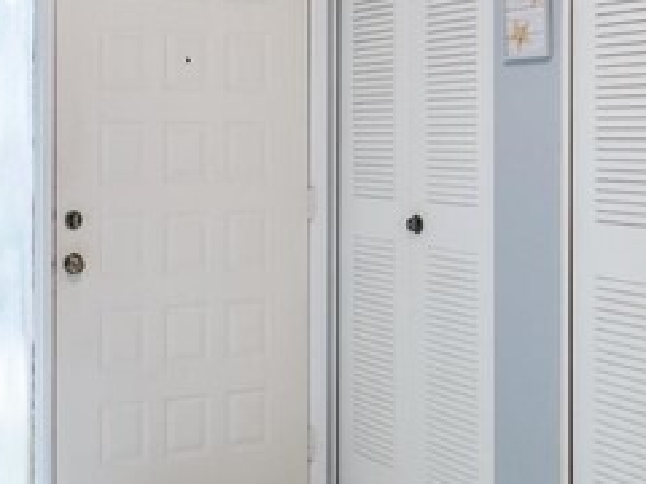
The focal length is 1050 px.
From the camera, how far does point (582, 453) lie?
301cm

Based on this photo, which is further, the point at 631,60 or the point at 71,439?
the point at 71,439

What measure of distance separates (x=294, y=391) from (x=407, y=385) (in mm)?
443

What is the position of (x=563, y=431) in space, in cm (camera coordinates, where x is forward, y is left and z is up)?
(304, -61, -49)

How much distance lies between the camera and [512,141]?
310 cm

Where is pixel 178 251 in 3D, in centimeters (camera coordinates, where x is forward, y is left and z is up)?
(352, 48, -3)

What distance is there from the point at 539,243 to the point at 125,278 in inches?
50.1

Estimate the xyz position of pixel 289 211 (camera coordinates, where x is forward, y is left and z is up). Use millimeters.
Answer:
(3743, 124, 111)

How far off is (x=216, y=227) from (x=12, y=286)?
73 cm

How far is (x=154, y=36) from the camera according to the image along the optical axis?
3.38m

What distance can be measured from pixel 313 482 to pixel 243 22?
163 centimetres

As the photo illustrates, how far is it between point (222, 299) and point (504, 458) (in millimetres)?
1013

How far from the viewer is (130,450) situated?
3.49 meters

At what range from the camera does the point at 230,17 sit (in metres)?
3.53

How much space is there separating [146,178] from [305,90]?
69cm

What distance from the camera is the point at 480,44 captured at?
10.4 feet

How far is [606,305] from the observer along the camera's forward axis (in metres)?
2.92

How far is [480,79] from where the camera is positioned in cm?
320

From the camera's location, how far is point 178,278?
3.53 metres

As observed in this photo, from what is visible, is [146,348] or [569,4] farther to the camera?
[146,348]
